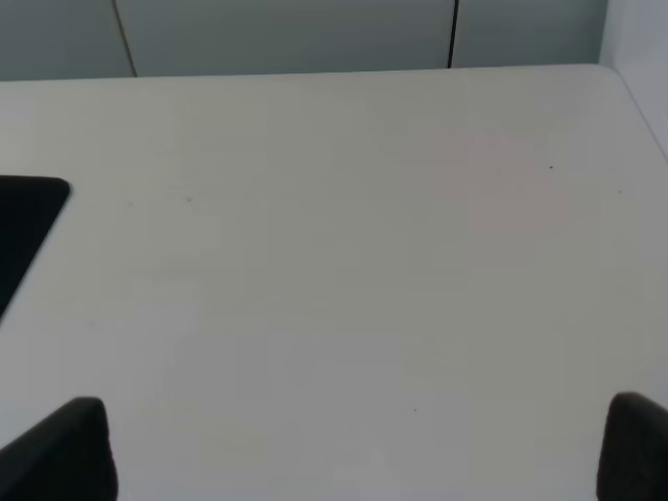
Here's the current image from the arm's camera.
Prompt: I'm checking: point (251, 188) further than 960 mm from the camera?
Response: no

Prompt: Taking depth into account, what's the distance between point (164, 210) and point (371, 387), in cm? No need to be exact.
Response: 25 cm

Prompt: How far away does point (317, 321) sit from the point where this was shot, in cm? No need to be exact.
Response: 46 cm

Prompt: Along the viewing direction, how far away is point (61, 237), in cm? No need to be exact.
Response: 53 cm

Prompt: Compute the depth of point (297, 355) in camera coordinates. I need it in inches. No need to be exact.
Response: 17 in

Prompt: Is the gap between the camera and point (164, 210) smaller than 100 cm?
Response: yes

